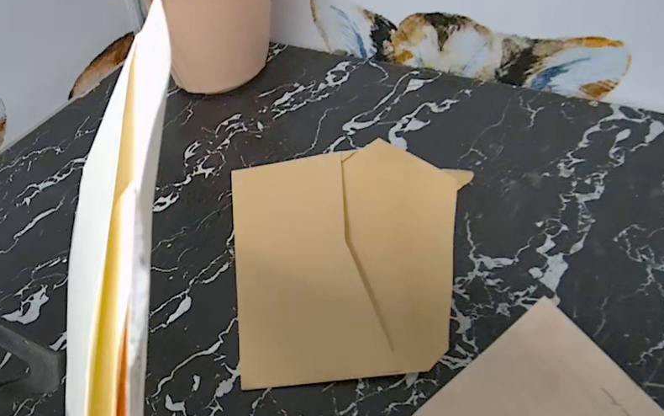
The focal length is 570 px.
Order pixel (x=516, y=297) and pixel (x=324, y=190) by distance to the camera: which is closest?
A) pixel (x=324, y=190)
B) pixel (x=516, y=297)
Answer: B)
Order pixel (x=519, y=337) and pixel (x=583, y=4) by distance to the camera: which is closest?
A) pixel (x=519, y=337)
B) pixel (x=583, y=4)
Answer: A)
Could you check if pixel (x=36, y=173) is closer to the camera than 30 centimeters?
A) Yes
B) No
Answer: B)
the depth at pixel (x=191, y=50)?
A) 57.3 centimeters
B) 173.5 centimeters
C) 99.7 centimeters
Answer: A)
